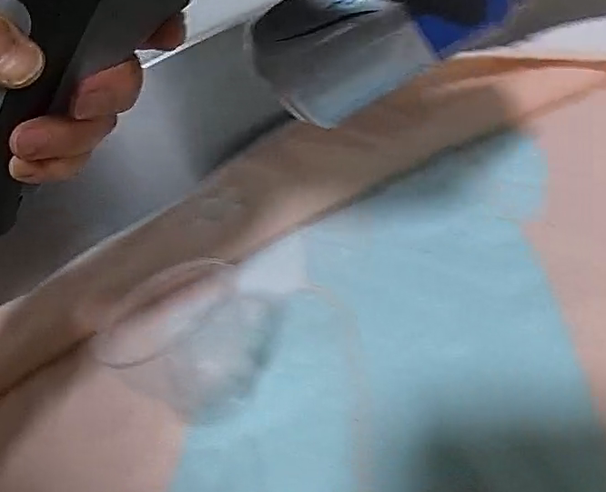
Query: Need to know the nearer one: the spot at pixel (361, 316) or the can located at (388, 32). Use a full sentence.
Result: Of the spot at pixel (361, 316) and the can located at (388, 32), nearest the camera position is the can located at (388, 32).
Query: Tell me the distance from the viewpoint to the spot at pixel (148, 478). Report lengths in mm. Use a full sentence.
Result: Along the camera's viewing axis, the spot at pixel (148, 478) is 221 millimeters out.
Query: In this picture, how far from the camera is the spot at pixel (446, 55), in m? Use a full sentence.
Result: The spot at pixel (446, 55) has a depth from the camera of 0.222 meters.
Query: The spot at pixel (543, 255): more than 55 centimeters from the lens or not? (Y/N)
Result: N
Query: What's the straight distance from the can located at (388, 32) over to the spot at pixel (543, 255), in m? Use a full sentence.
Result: Going straight from the can located at (388, 32) to the spot at pixel (543, 255) covers 0.120 meters.
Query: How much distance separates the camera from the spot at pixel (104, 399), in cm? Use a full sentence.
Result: From the viewpoint of this photo, the spot at pixel (104, 399) is 27.7 centimeters away.
